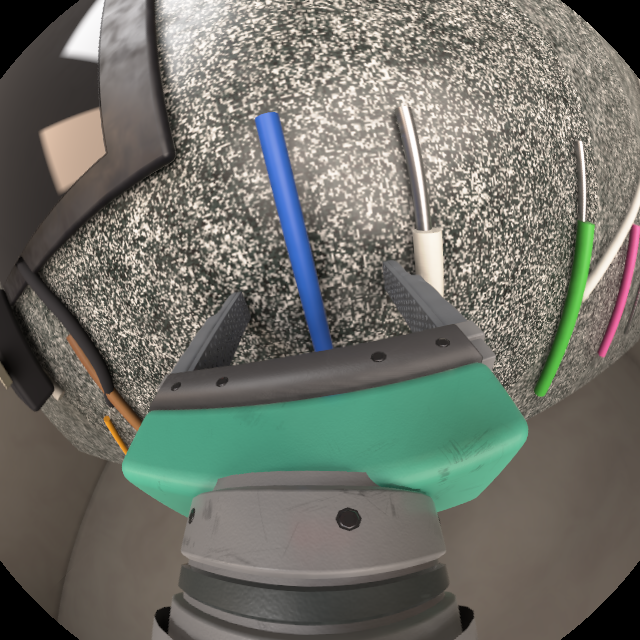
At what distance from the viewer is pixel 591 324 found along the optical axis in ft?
0.70

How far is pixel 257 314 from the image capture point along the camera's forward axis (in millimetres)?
194

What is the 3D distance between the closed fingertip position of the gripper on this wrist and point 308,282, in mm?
20

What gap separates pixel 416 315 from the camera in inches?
4.57

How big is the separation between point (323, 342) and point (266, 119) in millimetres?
166

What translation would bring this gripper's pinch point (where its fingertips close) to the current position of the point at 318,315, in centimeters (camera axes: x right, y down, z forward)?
(0.4, 2.0, -0.6)

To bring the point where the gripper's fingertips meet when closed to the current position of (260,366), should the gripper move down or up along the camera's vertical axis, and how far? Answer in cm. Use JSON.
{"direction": "down", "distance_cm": 3.9}

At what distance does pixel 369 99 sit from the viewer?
113 mm

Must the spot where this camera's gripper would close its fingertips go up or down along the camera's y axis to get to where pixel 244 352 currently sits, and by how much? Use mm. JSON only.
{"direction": "down", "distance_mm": 53}

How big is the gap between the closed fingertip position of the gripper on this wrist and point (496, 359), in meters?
0.23

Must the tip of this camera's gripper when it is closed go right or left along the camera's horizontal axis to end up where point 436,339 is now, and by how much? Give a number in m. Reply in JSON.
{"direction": "right", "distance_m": 0.041}

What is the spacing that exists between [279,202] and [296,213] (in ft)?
0.04

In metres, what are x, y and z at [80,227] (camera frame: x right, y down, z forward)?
(-0.227, -0.088, 0.135)

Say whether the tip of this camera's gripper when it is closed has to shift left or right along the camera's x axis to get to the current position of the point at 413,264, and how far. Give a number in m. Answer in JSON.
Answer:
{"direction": "right", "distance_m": 0.078}

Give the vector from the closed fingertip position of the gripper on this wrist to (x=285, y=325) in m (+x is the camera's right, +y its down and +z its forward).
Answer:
(-0.024, 0.028, 0.015)

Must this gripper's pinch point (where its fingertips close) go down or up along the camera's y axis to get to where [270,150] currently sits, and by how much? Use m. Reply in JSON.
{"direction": "up", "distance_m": 0.080}

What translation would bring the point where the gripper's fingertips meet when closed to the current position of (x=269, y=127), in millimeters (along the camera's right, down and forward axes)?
(-26, -94, -72)

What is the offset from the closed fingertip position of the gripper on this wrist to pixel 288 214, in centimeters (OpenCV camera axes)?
(-1.5, -4.3, -4.3)

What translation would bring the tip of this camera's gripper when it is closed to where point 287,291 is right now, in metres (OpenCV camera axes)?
(-0.020, 0.001, 0.000)
